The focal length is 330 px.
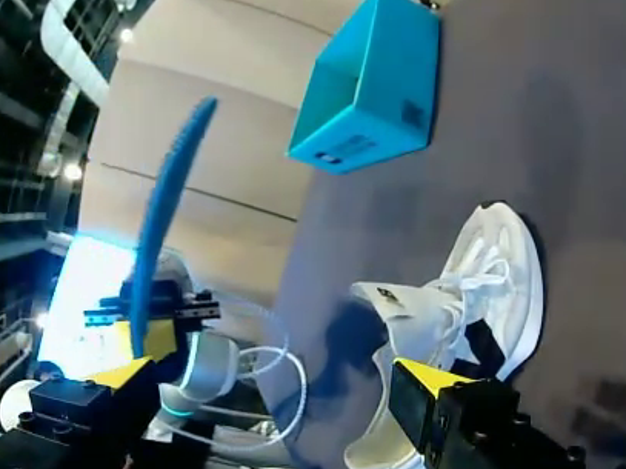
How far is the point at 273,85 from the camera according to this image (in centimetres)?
180.0

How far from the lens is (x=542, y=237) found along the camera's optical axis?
26.4cm

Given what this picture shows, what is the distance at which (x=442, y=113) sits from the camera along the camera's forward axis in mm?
465

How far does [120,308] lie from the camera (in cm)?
25.6

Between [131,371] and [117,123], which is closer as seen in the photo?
[131,371]

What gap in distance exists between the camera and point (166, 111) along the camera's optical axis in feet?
5.47

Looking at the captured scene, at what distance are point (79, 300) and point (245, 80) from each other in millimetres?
1639

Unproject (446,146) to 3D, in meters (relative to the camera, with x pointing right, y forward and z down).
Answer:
(0.201, 0.441, -0.130)

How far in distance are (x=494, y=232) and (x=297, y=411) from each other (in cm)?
55.9

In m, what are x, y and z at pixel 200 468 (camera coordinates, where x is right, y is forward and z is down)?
(-0.453, 1.064, 1.007)

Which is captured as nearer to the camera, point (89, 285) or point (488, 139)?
point (488, 139)

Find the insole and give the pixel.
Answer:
[165,214]

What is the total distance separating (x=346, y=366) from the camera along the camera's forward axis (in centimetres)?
52.0

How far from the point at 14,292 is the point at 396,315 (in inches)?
305.30

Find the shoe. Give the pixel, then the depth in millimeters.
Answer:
(462, 306), 239 millimeters

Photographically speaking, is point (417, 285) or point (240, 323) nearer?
point (417, 285)

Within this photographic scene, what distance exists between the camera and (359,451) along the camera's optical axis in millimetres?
250

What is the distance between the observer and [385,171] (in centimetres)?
59.8

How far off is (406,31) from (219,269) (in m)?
1.86
